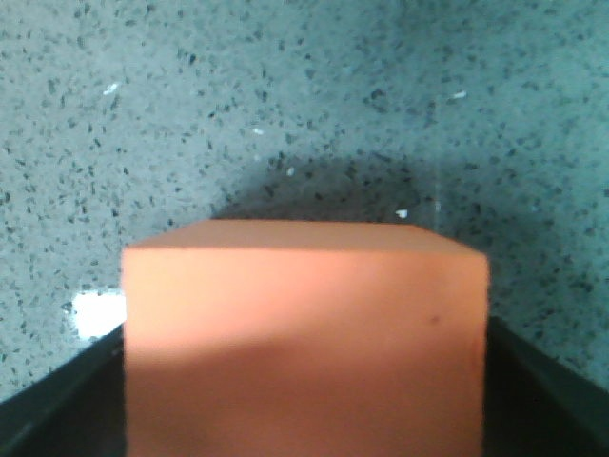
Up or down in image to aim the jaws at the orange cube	up
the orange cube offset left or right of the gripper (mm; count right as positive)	-2
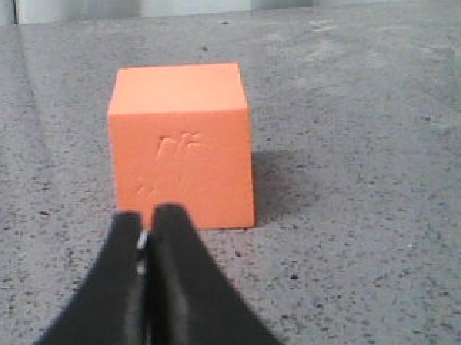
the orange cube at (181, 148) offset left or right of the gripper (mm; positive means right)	11
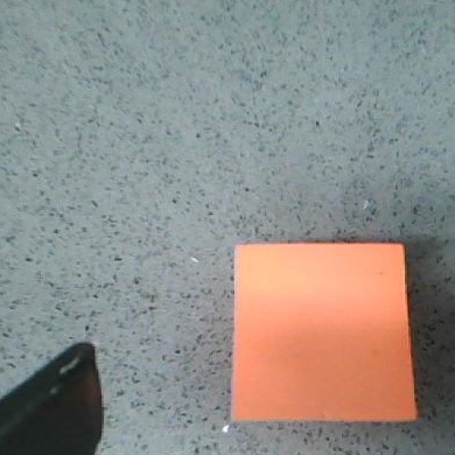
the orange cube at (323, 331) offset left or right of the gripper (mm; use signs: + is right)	10
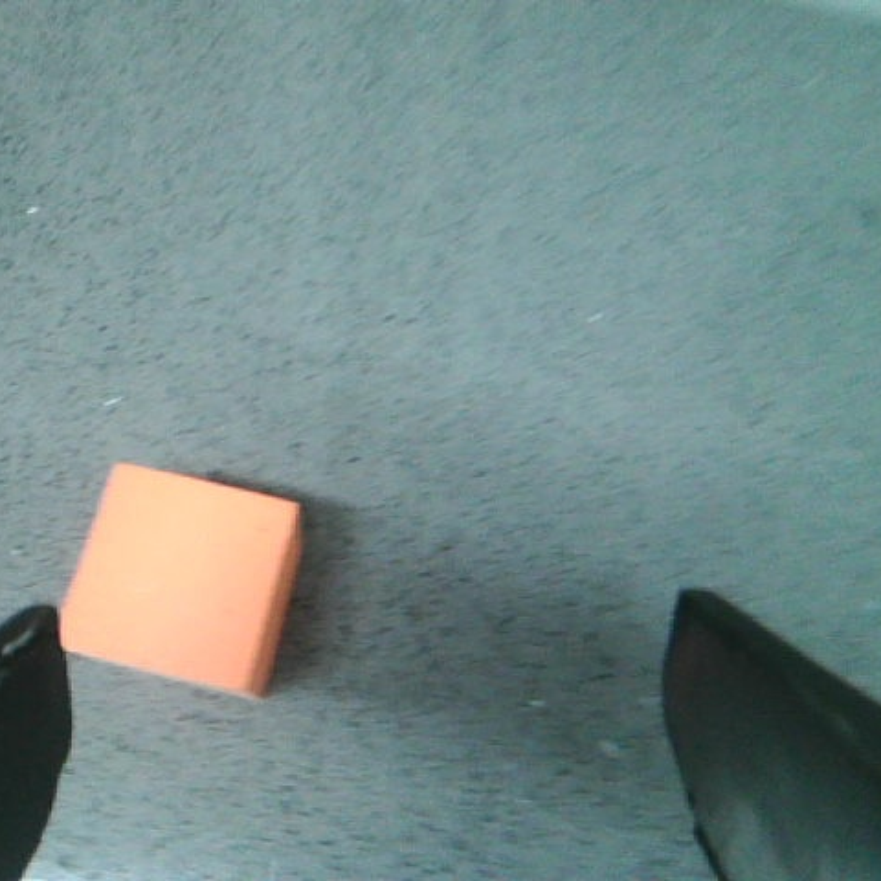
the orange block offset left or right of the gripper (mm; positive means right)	-60
